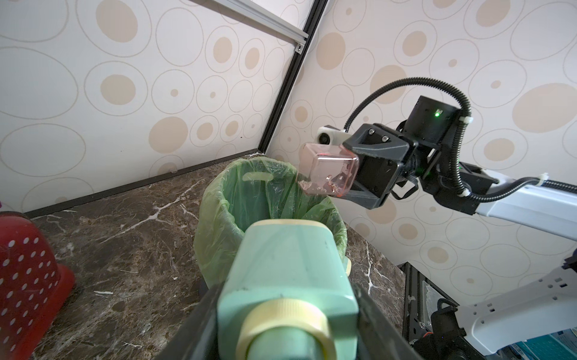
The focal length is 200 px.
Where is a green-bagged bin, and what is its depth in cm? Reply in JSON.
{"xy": [255, 191], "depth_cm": 37.4}
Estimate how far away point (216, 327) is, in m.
0.08
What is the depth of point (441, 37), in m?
0.54
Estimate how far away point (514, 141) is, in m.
0.52
